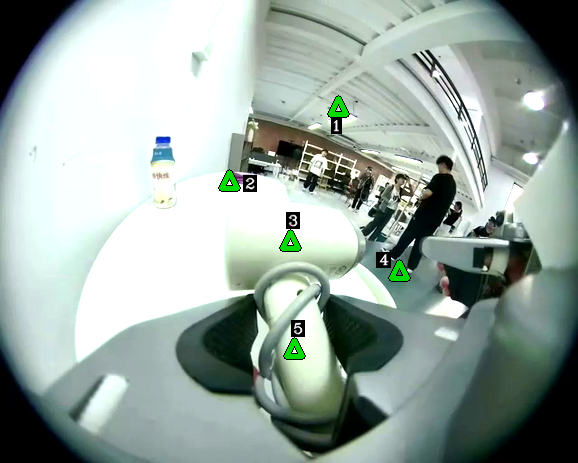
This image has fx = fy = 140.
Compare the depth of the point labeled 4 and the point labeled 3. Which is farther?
point labeled 4
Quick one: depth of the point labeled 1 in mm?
2750
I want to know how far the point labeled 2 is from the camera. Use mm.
668
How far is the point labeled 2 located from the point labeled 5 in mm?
758
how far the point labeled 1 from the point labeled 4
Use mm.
4140
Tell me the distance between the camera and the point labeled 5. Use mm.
55
